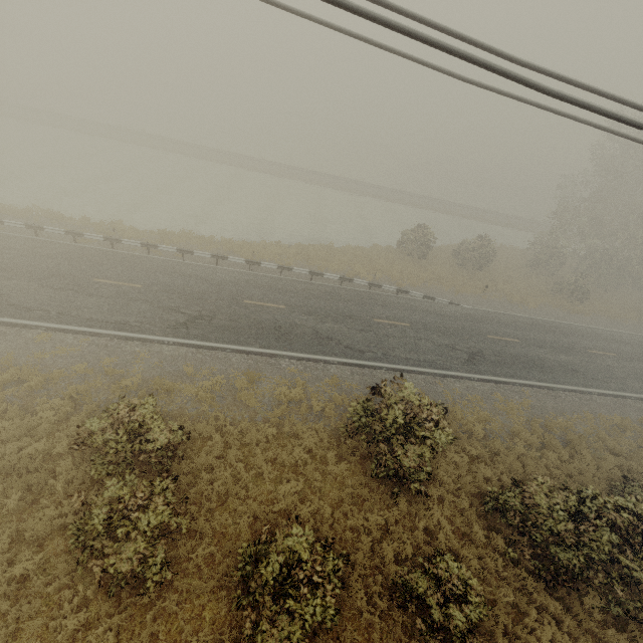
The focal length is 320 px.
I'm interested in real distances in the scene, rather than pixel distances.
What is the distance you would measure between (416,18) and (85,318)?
1557 cm

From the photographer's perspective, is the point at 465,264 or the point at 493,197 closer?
the point at 465,264

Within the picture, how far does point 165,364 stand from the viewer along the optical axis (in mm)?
13125

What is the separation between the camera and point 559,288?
93.0 ft

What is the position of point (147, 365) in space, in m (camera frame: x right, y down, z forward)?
(-6.99, 1.75, 12.89)

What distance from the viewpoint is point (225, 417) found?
1180 centimetres

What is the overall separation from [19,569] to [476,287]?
2864 centimetres

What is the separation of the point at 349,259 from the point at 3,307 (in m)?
20.2

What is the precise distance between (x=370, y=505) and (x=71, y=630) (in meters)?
7.66

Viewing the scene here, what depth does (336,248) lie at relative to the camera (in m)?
26.6

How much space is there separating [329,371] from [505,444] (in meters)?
8.11

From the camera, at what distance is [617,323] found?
2673 cm

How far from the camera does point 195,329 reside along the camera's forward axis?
14.9 m

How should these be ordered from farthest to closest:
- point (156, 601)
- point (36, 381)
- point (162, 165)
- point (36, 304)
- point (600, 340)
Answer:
1. point (162, 165)
2. point (600, 340)
3. point (36, 304)
4. point (36, 381)
5. point (156, 601)

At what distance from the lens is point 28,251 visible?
1695cm

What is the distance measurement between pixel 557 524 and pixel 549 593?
2695 mm

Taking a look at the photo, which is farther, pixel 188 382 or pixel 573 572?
pixel 188 382

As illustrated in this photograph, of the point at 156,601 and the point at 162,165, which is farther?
the point at 162,165

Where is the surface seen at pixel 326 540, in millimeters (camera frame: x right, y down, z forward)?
(114, 5501, 8094)

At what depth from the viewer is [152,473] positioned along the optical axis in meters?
9.83

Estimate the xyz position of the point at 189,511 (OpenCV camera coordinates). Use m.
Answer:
(-3.64, 5.25, 8.87)

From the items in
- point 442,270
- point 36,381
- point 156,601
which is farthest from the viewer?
point 442,270
